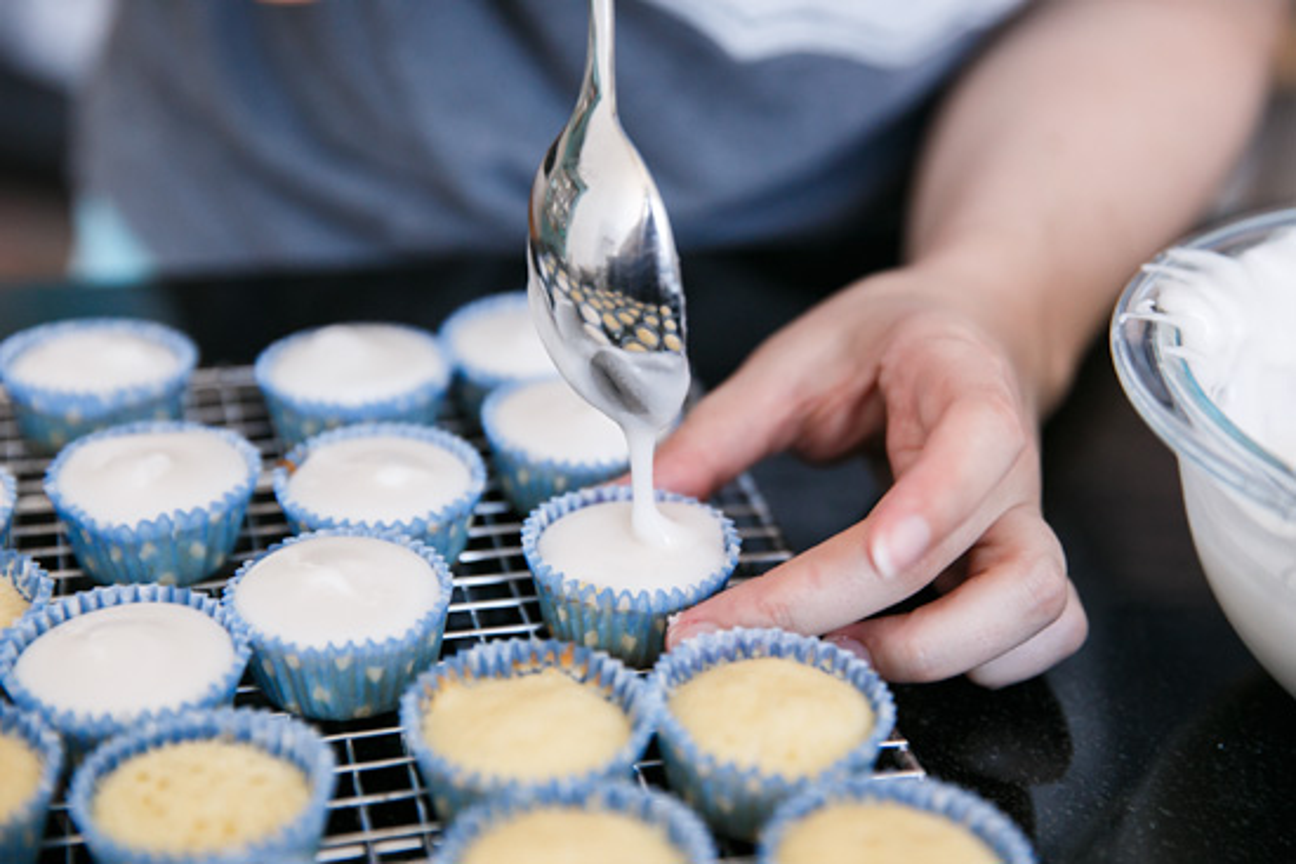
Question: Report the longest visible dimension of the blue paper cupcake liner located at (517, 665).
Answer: It's 5.3 cm long.

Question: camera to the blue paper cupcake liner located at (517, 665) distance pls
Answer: I'd say 46.6 cm.

